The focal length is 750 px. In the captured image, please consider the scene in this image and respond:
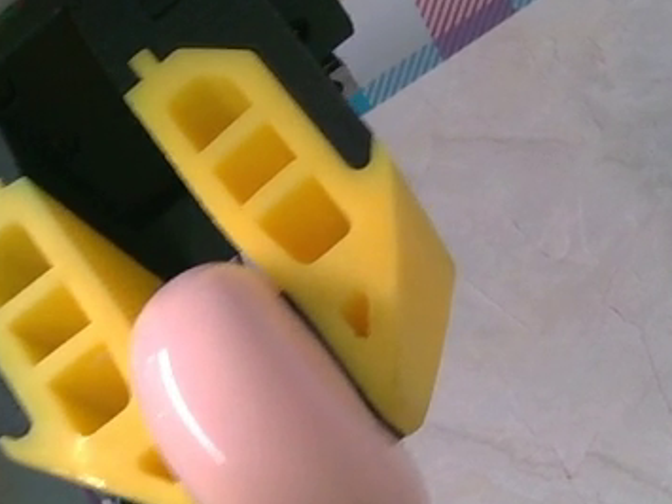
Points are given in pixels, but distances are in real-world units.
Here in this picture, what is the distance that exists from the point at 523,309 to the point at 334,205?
40.5cm

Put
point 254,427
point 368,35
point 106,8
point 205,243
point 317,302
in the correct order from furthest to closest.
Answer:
point 368,35, point 205,243, point 106,8, point 317,302, point 254,427

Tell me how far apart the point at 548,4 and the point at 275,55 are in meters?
0.638

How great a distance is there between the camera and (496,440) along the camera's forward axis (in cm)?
43.9

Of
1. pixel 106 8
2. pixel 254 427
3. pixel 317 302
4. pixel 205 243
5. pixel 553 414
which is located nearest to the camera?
pixel 254 427

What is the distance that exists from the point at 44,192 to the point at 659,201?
45.3 centimetres

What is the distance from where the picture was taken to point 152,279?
0.134 metres

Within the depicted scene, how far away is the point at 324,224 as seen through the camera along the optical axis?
109mm

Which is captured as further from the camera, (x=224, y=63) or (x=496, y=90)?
(x=496, y=90)

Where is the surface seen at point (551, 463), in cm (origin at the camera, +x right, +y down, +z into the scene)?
(12.4, 12.1, 41.1)

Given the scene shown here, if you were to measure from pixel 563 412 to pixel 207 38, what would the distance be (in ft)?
1.217

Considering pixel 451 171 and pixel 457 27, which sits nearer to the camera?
pixel 451 171

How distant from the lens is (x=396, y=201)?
0.103 metres

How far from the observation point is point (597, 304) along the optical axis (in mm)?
463

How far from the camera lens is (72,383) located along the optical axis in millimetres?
109

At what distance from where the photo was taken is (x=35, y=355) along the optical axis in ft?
0.363

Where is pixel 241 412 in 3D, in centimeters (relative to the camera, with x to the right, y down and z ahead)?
(-1.0, 1.8, 8.2)

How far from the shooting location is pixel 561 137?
57.2 centimetres

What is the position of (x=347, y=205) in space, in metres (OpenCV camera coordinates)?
(0.002, -0.006, 0.104)

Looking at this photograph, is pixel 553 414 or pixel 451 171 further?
pixel 451 171

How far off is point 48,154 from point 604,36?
57.4cm

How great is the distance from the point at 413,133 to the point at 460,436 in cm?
30.6

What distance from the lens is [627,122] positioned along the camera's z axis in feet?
1.797
